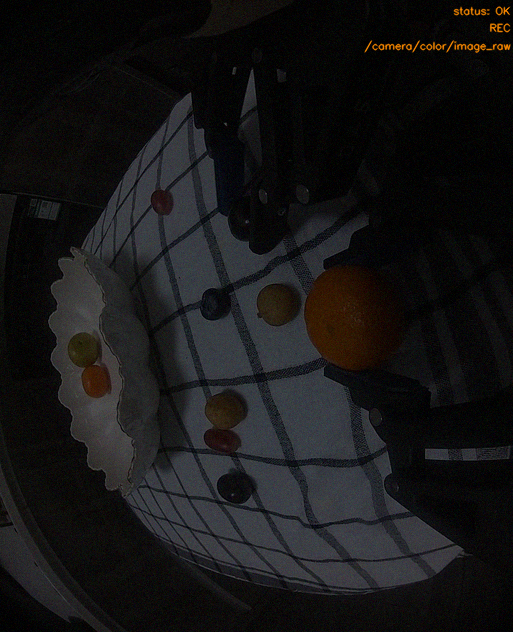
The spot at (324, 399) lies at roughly 13.0 centimetres from the camera.
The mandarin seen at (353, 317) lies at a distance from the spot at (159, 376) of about 19.5 centimetres.
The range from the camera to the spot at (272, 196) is 8.7 centimetres.
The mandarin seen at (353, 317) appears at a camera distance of 8.5 centimetres.
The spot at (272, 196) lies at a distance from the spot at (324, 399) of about 10.8 centimetres.
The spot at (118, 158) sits 38.5 centimetres from the camera.
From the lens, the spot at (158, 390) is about 18.7 centimetres away.
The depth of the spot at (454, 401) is 9.1 centimetres.
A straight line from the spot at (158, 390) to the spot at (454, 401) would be 21.3 centimetres long.
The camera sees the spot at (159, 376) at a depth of 21.2 centimetres.
